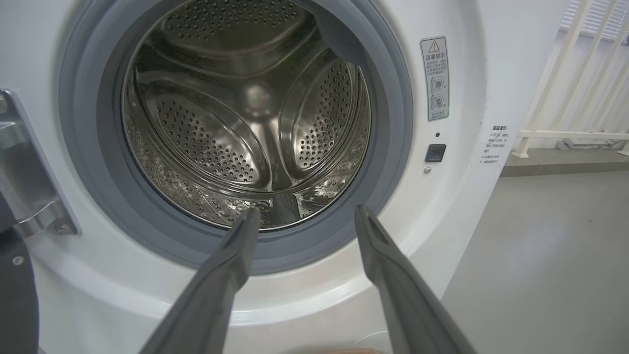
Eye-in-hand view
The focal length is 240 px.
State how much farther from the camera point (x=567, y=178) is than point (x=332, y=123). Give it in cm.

82.6 cm

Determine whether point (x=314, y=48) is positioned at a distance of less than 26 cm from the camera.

no

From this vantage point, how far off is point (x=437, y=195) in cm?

32.5 cm

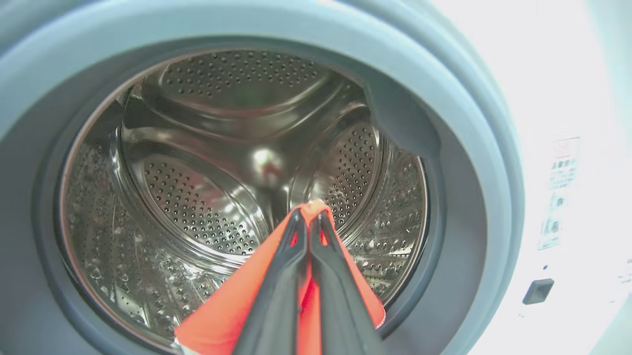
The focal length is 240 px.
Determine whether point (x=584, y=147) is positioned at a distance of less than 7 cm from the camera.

no

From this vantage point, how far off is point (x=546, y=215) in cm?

16.1 cm

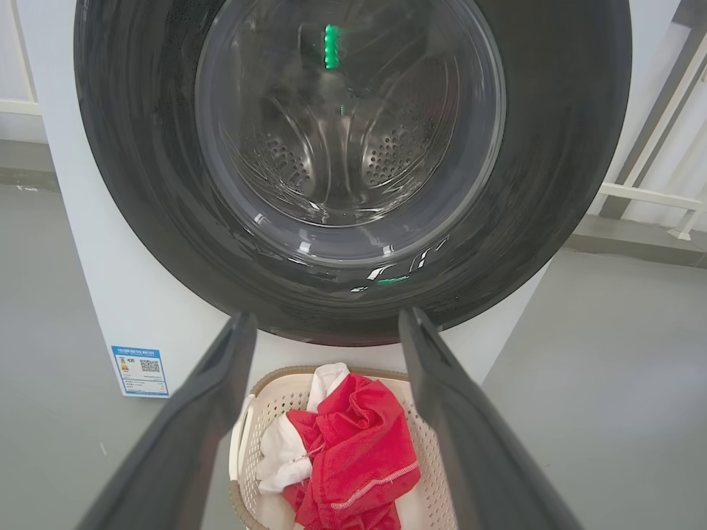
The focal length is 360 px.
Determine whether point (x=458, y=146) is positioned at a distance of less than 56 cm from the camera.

yes

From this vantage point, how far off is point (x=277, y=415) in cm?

54.9 cm

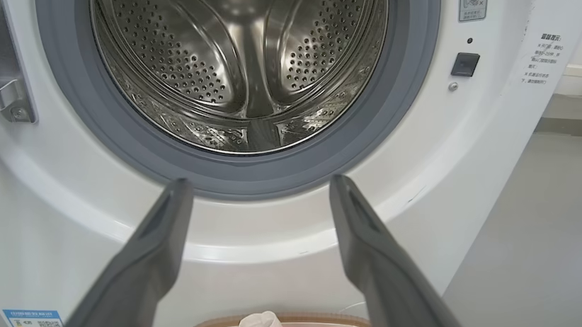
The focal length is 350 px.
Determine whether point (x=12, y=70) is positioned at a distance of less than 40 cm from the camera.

yes

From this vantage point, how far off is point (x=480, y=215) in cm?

43.7 cm

